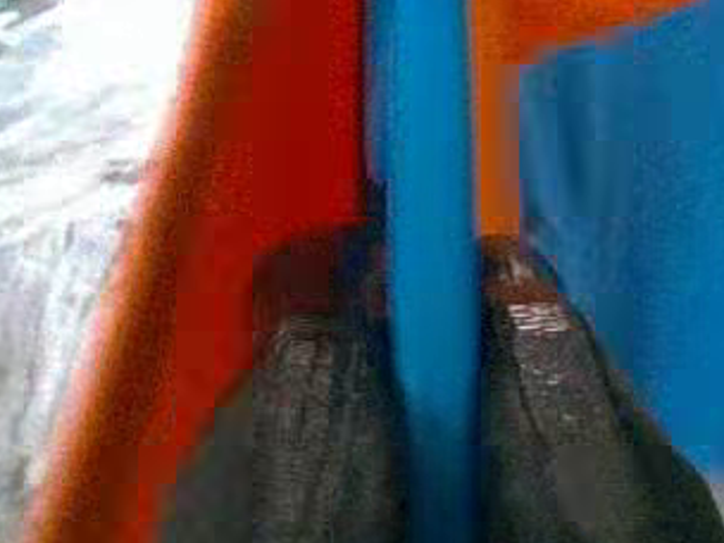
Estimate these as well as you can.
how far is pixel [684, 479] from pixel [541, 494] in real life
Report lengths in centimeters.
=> 1.1cm
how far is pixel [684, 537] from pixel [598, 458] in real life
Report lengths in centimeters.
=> 0.7cm
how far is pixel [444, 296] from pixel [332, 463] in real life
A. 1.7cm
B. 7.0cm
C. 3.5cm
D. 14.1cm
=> A. 1.7cm
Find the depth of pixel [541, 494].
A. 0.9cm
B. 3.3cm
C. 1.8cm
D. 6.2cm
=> D. 6.2cm
